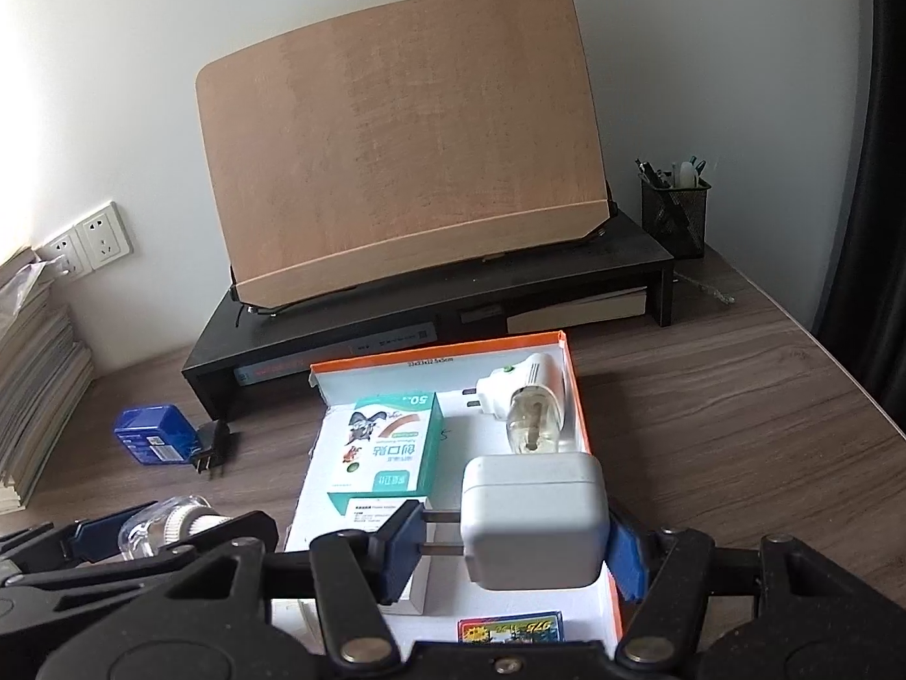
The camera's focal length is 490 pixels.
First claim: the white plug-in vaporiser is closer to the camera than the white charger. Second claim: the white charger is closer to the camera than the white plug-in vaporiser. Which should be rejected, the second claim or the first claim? The first claim.
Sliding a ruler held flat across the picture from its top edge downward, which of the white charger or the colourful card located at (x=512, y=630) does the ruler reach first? The white charger.
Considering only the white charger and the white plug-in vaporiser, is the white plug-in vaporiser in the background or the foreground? The background.
